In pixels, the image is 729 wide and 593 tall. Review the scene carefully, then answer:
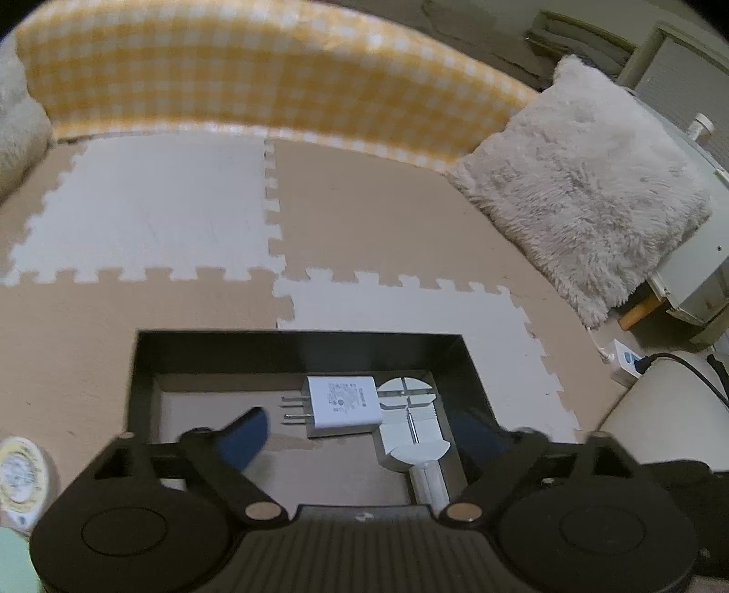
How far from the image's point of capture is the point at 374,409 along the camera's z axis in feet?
0.703

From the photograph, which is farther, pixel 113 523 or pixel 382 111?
pixel 382 111

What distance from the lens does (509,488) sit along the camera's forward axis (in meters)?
0.067

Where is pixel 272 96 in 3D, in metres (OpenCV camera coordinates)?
(-0.126, -0.326, 0.376)

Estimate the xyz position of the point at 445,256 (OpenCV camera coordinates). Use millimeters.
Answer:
(99, -92, 393)

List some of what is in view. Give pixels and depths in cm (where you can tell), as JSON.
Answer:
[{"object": "yellow checked bolster", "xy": [255, 77], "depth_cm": 33.8}, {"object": "handle", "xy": [410, 429], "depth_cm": 22.2}, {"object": "black open box", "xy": [300, 346], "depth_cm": 19.1}, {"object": "cable", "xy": [669, 356]}, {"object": "white plug charger", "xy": [342, 405], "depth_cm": 20.8}]

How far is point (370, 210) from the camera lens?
39.5 centimetres

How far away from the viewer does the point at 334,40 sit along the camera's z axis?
309 mm

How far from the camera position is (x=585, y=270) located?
1.368ft

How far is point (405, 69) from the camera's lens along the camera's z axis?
0.361 meters

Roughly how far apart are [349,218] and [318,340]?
0.736 feet

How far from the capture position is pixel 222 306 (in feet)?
0.815

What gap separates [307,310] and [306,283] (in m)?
0.031

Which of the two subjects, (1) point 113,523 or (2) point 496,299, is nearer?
(1) point 113,523

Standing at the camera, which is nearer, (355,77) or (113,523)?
(113,523)

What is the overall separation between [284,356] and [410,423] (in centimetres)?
9.5

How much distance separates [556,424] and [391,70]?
482 millimetres

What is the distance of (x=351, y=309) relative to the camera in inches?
11.52
